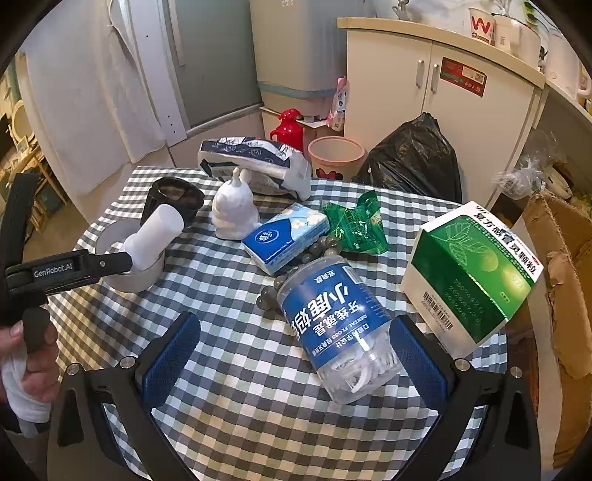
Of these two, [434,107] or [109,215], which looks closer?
[109,215]

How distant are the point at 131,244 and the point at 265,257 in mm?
135

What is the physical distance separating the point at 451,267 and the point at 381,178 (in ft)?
2.072

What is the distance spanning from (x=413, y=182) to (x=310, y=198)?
20.08 inches

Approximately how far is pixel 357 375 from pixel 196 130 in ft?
4.342

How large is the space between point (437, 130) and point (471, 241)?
0.600 metres

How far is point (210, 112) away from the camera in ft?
3.431

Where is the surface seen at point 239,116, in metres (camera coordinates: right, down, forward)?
(-0.330, -0.771, 1.151)

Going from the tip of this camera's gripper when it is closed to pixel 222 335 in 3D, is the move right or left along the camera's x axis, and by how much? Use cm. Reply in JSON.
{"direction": "left", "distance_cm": 6.2}

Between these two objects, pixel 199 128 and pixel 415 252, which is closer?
pixel 415 252

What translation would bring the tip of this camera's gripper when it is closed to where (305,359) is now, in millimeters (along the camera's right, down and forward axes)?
(6, 49, 32)

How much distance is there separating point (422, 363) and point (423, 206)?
230 millimetres

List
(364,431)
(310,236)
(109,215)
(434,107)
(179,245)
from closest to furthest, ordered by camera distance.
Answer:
(364,431) < (310,236) < (179,245) < (109,215) < (434,107)

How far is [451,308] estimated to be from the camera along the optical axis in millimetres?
130

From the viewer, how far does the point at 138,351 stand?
162 millimetres

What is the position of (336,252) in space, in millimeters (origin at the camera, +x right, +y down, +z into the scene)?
(32, 4, 177)

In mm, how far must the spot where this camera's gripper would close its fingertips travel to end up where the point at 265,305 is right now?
54

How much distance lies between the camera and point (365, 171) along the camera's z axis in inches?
28.94

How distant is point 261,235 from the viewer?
0.700ft

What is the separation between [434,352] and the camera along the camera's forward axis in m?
0.071

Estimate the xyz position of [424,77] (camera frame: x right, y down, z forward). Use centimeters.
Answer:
(40.5, -53.5, 47.9)

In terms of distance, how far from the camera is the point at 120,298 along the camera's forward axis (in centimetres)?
19.7

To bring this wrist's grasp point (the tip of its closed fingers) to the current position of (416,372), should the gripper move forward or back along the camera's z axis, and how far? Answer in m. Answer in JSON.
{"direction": "back", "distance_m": 0.054}

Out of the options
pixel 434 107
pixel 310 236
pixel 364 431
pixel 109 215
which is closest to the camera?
pixel 364 431

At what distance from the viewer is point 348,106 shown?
815 mm

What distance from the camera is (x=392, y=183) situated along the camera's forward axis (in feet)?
2.156

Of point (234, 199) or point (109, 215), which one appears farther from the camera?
point (109, 215)
